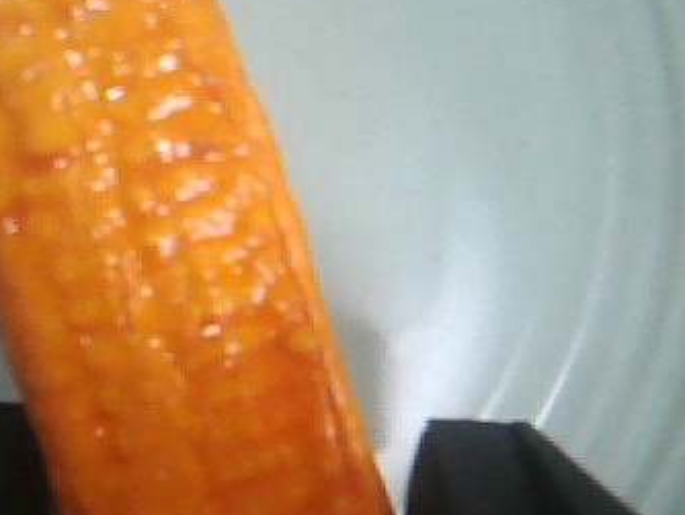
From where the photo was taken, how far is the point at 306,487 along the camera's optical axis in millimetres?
99

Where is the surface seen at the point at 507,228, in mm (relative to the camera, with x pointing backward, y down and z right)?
(-150, -4, 24)

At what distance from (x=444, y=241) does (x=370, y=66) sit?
2.7cm

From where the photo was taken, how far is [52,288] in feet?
0.30

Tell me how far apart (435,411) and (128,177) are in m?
0.07

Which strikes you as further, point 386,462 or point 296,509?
point 386,462

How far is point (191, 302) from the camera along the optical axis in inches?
3.72

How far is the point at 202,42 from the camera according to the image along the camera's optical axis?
0.322 ft

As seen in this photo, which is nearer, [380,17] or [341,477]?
[341,477]

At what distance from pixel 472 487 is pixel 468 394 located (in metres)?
0.05

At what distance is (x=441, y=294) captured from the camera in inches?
5.84

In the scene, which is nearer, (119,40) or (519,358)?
(119,40)

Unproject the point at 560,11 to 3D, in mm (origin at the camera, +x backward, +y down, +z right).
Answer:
(-147, -35, 30)

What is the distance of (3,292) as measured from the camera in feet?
0.31

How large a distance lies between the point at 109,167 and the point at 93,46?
0.01 metres

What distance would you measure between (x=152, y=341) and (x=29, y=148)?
21mm

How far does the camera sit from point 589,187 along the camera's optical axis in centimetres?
15.1

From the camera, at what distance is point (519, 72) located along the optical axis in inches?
5.80

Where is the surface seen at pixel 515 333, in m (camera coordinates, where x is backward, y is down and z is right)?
(-0.151, 0.011, 0.025)

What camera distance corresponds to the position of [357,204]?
144mm

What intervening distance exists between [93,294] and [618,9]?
0.299ft
